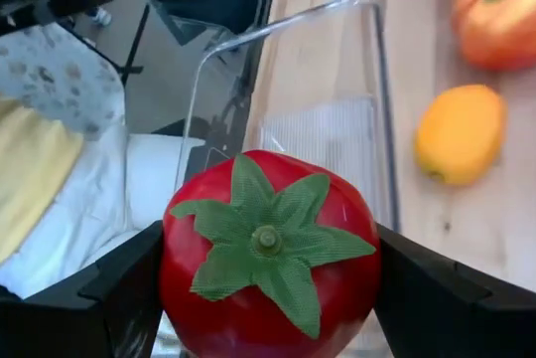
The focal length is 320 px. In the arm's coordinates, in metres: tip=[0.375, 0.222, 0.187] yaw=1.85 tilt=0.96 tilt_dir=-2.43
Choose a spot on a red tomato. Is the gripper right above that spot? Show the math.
Red tomato: pixel (270, 260)
Going straight down, the gripper lands at: (266, 237)
Error right in the image ≈ 0.012 m
Error up in the image ≈ -0.014 m
Image right, in the arm's axes = (cos(yaw), sin(yaw)) = (cos(1.85), sin(1.85)) = (-0.276, 0.961)
Image up, in the arm's axes = (-sin(yaw), cos(yaw)) = (-0.961, -0.276)
Move = error right × image right + error up × image up = 0.012 × (-0.276, 0.961) + (-0.014) × (-0.961, -0.276) = (0.010, 0.015) m
New position = tip + move = (0.375, 0.222) + (0.010, 0.015) = (0.385, 0.237) m
Length of the move = √(0.010² + 0.015²) = 0.018 m
Lined up (within 0.02 m)? 0.018 < 0.02, so yes
